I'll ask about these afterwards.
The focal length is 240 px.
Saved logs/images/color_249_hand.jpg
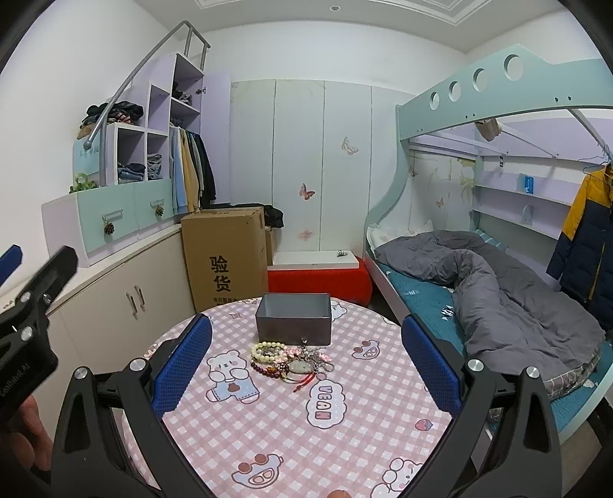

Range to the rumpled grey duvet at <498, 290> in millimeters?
778 millimetres
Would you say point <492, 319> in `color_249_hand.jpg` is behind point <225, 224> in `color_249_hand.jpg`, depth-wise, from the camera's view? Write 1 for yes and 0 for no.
0
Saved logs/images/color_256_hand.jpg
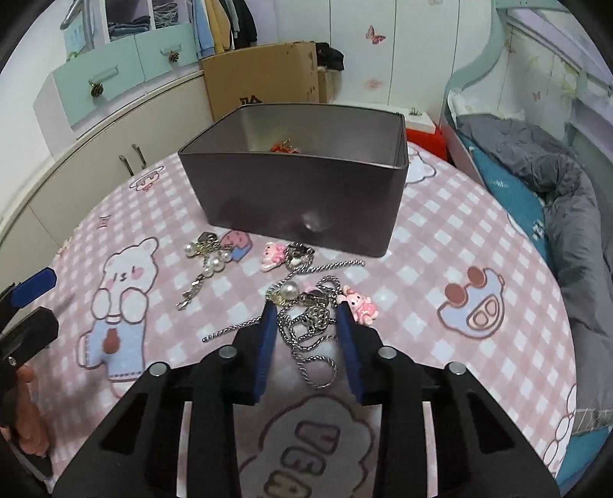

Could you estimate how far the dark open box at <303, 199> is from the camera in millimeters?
132 millimetres
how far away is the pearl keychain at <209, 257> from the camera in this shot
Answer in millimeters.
160 millimetres
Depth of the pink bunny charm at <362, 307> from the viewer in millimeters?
127 millimetres
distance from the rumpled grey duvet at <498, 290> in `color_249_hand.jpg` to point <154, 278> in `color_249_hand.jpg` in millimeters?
1584 millimetres
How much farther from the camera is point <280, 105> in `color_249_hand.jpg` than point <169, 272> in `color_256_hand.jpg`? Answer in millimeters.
1476 millimetres
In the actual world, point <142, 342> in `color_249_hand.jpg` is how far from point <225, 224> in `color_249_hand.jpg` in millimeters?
729 millimetres
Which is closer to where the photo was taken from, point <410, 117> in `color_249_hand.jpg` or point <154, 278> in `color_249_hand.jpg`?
point <154, 278> in `color_249_hand.jpg`
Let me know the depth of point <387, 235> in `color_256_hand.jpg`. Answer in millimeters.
136 millimetres
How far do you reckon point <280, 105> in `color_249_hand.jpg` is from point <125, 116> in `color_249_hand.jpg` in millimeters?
1212 millimetres
